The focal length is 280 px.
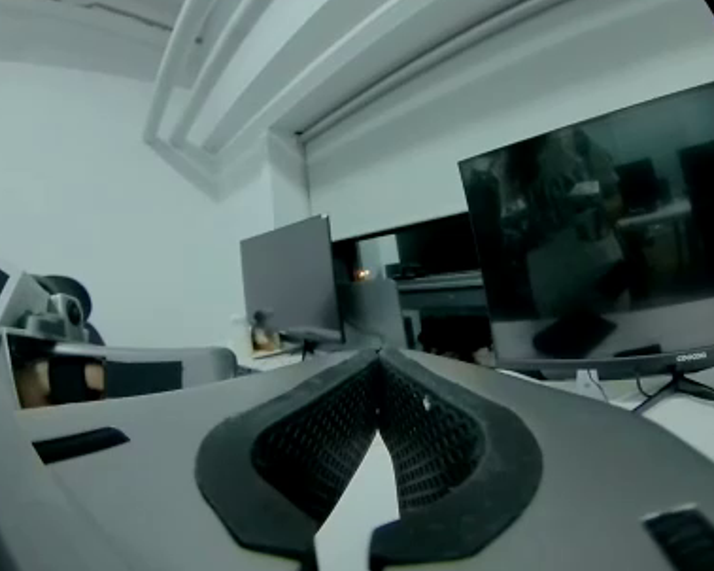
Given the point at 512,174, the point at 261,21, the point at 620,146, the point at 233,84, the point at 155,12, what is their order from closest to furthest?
the point at 620,146 < the point at 512,174 < the point at 261,21 < the point at 233,84 < the point at 155,12

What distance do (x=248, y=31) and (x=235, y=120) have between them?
0.680 metres

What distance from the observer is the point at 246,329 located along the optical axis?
3.678ft

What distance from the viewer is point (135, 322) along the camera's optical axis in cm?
148.7

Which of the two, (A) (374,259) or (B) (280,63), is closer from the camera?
(B) (280,63)

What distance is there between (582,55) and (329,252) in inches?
35.42

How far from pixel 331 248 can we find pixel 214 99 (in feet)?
4.415

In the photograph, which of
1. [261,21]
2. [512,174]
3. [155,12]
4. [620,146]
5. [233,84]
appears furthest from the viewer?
[155,12]

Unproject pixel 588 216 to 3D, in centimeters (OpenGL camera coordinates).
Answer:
(31.2, 7.7, -30.9)

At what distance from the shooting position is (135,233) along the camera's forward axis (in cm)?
147.7

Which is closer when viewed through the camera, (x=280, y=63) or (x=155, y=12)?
(x=280, y=63)

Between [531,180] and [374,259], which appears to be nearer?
[531,180]

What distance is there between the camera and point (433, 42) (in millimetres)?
712

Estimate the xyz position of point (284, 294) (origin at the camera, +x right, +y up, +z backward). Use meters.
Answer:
(-0.240, -0.032, -0.952)

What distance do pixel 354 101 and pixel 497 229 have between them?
0.950 meters

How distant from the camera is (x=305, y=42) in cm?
86.4

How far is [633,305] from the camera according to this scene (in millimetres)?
295

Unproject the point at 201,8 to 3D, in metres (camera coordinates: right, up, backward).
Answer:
(-0.571, 0.901, -0.621)

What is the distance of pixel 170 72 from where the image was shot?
92.2 cm

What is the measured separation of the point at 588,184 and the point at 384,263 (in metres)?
1.021

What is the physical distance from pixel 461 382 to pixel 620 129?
1.350 feet

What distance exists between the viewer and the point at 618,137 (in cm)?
25.0

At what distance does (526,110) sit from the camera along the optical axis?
631 mm
